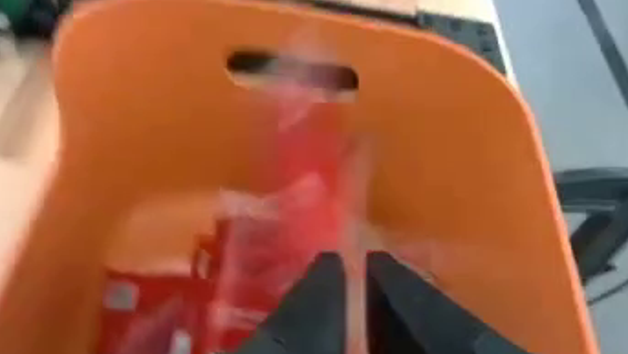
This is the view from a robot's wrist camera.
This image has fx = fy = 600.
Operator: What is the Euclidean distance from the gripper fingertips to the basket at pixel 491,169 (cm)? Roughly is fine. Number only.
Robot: 15
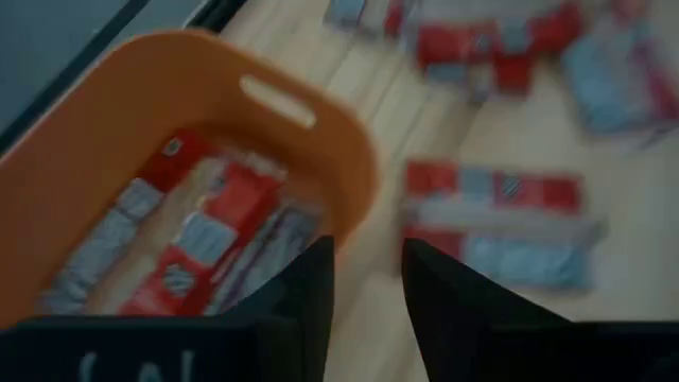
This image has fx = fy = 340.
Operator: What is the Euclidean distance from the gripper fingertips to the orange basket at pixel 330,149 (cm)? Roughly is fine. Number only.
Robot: 14
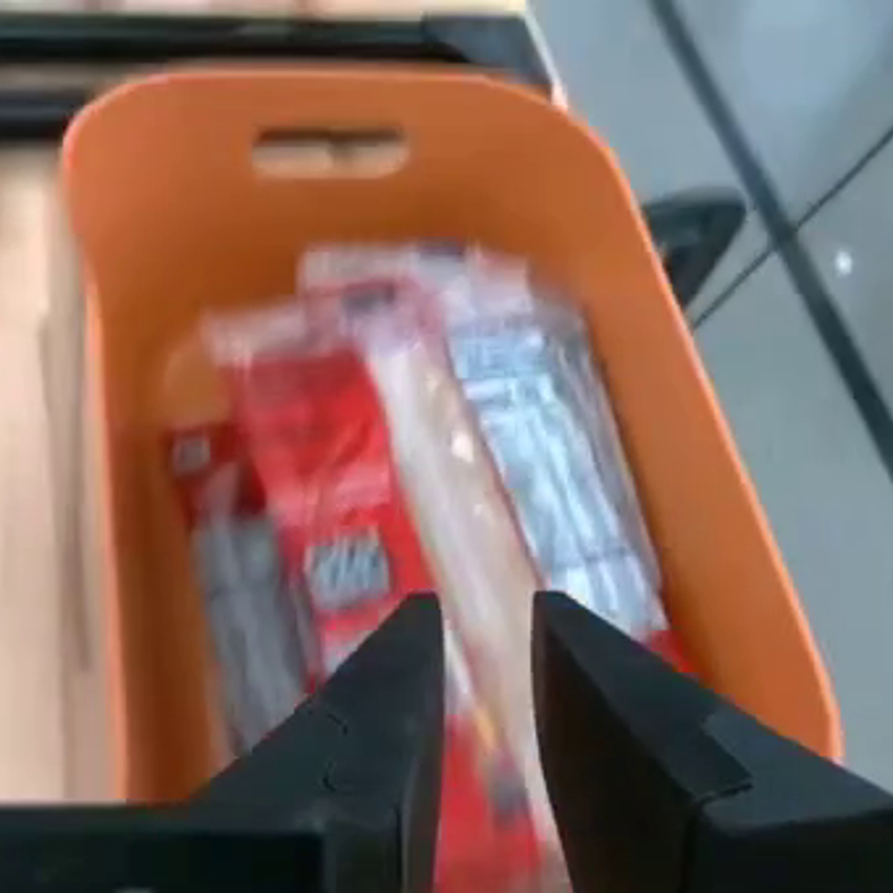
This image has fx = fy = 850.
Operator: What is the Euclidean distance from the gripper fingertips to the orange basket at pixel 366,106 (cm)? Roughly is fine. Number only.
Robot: 26
